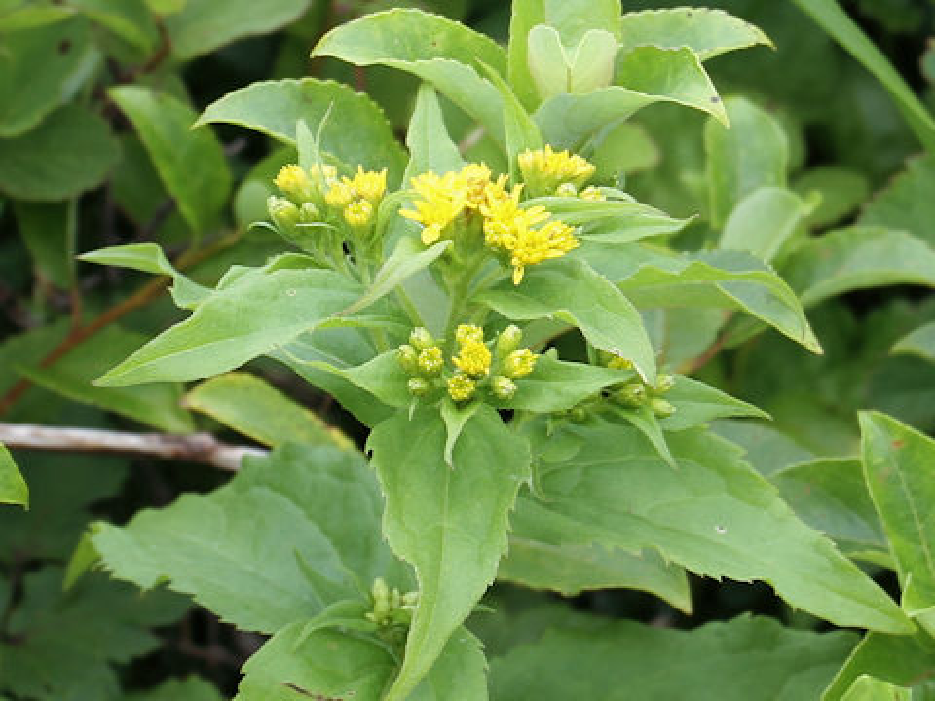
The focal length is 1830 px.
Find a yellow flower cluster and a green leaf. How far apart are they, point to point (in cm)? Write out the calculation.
Yellow flower cluster: at (493, 211), depth ≈ 29.2 cm
Green leaf: at (706, 520), depth ≈ 31.6 cm
Offset across the image ≈ 6.4 cm
Depth offset = 31.6 − 29.2 = 2.4 cm
Total distance = √(offset across the image² + depth offset²) = √(6.4² + 2.4²) = 6.8 cm
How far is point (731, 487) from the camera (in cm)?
32.0
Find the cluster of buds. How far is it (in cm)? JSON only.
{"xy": [466, 363], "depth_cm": 29.9}
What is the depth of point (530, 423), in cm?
32.6
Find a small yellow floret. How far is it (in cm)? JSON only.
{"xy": [554, 170], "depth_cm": 30.8}
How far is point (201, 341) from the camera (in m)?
0.282
